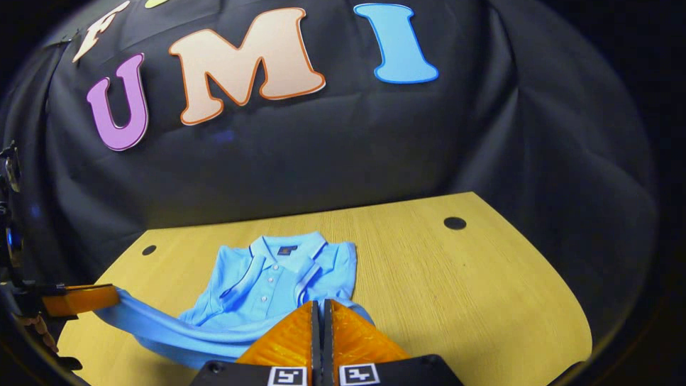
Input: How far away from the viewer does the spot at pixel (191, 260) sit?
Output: around 17 in
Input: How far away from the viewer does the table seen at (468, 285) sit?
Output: around 12 in
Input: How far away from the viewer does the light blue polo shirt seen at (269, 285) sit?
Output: around 14 in
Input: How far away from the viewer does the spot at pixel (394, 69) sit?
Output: around 18 in
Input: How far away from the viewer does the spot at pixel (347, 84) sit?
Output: around 18 in
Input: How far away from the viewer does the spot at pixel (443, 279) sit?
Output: around 13 in
